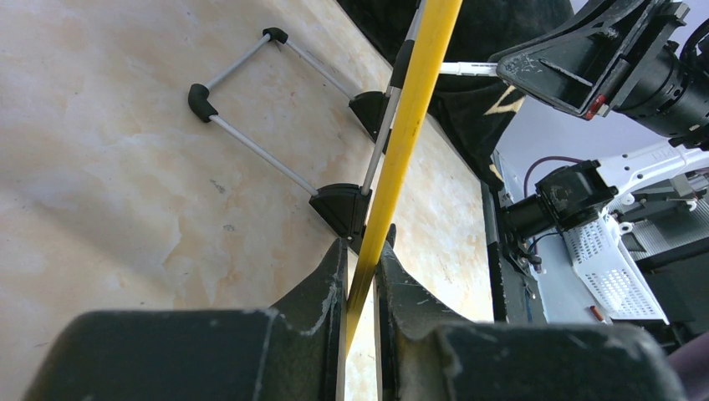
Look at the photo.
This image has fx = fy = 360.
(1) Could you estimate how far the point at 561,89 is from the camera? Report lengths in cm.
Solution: Relative to the camera, the point at 561,89 sits at a depth of 29.7 cm.
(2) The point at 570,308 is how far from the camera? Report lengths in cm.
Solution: Seen from the camera, the point at 570,308 lies at a depth of 67.2 cm.
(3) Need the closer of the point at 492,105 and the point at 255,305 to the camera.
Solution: For the point at 492,105 versus the point at 255,305, closer to the camera is the point at 255,305.
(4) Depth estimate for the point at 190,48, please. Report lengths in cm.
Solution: The point at 190,48 is at a depth of 23.9 cm.
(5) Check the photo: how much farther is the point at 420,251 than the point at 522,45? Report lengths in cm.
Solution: The front-to-back separation from the point at 522,45 back to the point at 420,251 is 5.3 cm.
